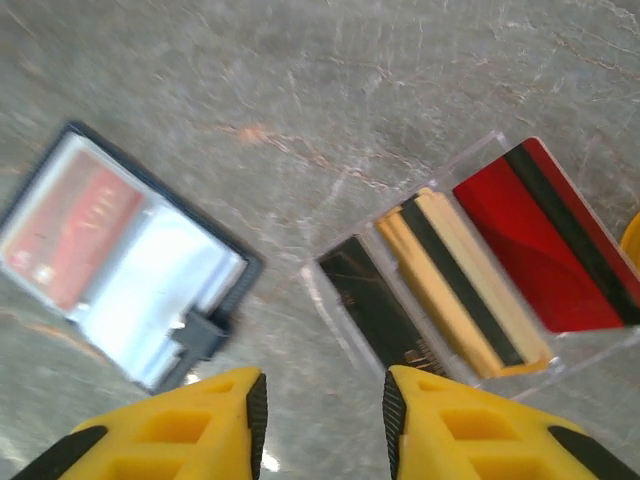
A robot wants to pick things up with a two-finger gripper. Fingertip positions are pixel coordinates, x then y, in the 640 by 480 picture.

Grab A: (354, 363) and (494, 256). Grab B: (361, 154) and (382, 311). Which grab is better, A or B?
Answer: A

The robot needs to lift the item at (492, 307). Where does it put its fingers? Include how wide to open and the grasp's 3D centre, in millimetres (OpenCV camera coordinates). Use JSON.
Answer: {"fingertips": [[344, 349], [492, 253]], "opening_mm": 89, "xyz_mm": [48, 33, 199]}

